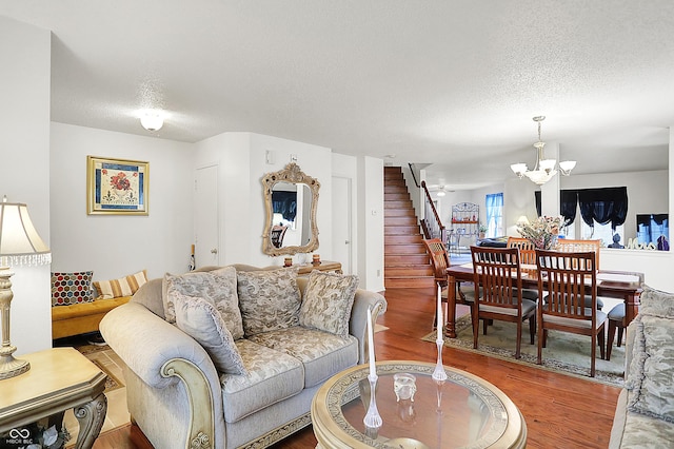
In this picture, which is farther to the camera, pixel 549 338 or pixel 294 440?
pixel 549 338

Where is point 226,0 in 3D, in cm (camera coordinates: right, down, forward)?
(-54, -109, 178)

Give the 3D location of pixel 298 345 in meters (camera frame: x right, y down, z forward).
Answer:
(-0.25, 0.77, 2.35)

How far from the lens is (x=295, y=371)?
2.11m

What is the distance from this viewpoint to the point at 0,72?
1.90 metres

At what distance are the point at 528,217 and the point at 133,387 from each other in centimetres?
982

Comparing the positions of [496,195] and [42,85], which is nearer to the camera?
[42,85]

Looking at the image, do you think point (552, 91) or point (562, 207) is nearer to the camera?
point (552, 91)

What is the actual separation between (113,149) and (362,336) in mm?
3791

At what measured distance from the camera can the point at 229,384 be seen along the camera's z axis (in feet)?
6.13

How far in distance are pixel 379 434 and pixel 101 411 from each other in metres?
1.30

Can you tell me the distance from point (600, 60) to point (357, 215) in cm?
421

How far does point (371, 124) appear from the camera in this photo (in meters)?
4.14

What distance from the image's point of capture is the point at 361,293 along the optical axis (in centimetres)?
279

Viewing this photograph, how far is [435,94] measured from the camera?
3.15m

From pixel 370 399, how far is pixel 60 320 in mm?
3480

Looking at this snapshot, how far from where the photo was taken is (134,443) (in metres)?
2.15

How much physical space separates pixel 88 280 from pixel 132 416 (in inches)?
91.2

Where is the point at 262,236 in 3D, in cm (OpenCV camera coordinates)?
(-93, 15, 461)

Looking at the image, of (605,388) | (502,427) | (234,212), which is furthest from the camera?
(234,212)

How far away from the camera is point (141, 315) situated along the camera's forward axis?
2.10 m

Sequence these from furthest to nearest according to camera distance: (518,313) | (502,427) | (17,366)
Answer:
(518,313) → (17,366) → (502,427)

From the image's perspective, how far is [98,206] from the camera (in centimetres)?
430
